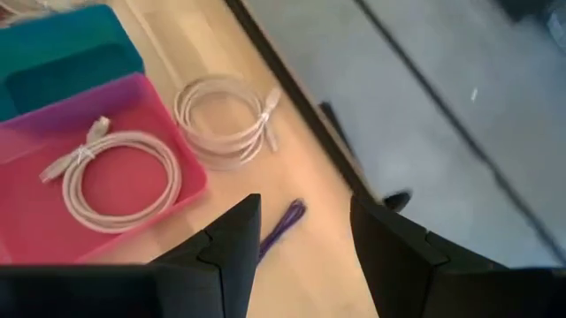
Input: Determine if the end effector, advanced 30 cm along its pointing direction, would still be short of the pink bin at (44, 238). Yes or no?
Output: No.
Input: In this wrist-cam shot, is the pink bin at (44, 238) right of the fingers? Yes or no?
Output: No.
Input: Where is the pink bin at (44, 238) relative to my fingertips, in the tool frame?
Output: 31.0 cm to the left, 16.6 cm down and 20.3 cm forward.
